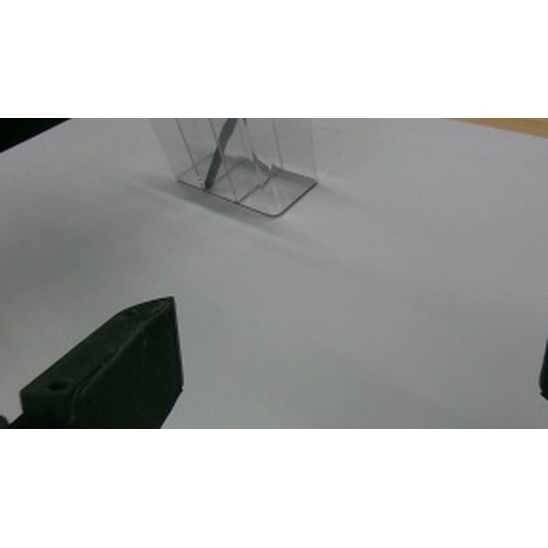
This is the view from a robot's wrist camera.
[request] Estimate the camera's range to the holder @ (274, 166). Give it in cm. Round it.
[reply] 30
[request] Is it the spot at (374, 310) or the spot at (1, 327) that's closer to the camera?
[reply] spot at (374, 310)
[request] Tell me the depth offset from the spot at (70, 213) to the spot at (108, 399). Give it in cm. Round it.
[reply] -32
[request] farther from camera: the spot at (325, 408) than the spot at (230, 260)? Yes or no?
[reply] No
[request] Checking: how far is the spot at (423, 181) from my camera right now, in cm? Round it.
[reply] 33
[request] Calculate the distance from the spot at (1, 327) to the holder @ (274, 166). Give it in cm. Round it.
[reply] 22
